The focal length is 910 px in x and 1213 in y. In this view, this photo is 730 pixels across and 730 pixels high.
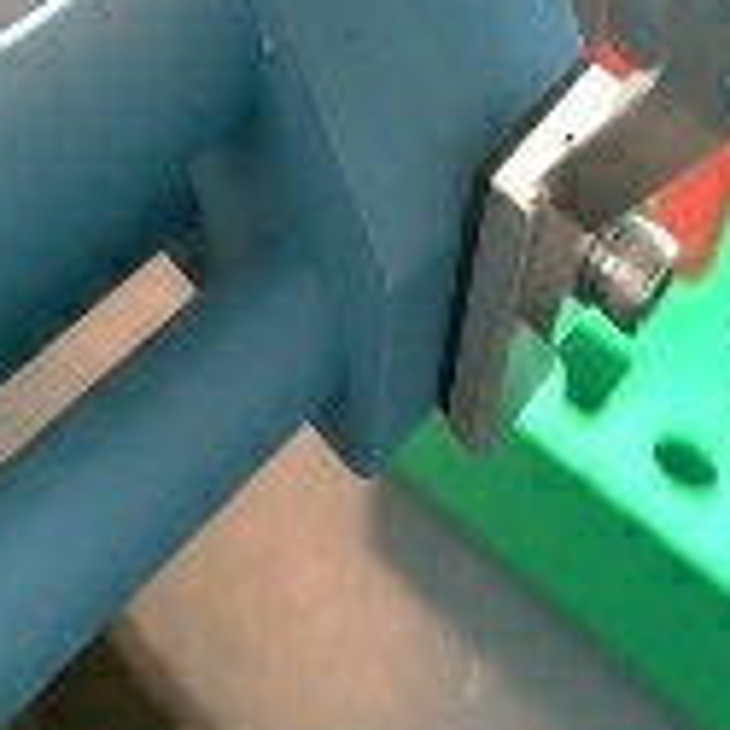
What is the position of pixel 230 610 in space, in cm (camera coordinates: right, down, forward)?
(-4.7, 6.5, 31.5)

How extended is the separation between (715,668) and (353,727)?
117mm

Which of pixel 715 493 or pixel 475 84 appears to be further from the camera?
pixel 715 493

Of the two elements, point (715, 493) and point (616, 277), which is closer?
point (616, 277)

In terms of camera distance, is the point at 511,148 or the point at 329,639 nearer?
the point at 511,148

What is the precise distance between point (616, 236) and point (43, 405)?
0.286 meters

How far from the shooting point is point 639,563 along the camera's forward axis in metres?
0.307

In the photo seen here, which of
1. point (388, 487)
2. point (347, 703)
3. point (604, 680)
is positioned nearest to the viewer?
point (347, 703)

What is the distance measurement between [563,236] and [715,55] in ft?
0.085

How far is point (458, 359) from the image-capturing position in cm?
13.9

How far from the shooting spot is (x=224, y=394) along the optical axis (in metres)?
0.123

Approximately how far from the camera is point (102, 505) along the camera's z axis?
4.42 inches

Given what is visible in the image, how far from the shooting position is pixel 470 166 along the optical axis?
0.425ft

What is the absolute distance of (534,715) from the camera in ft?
1.015

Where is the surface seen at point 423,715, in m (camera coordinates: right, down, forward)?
(0.019, 0.087, 0.302)

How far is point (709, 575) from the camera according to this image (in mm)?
293

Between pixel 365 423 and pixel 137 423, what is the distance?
36mm

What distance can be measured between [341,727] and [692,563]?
4.63 inches

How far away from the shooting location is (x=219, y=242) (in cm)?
14.4

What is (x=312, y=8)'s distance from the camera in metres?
0.115

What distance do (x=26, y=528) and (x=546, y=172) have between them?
0.074 metres

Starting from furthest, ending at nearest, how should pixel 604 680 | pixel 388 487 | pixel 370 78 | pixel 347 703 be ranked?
pixel 388 487 > pixel 604 680 > pixel 347 703 > pixel 370 78

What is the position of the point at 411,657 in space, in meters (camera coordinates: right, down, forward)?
(0.016, 0.076, 0.315)
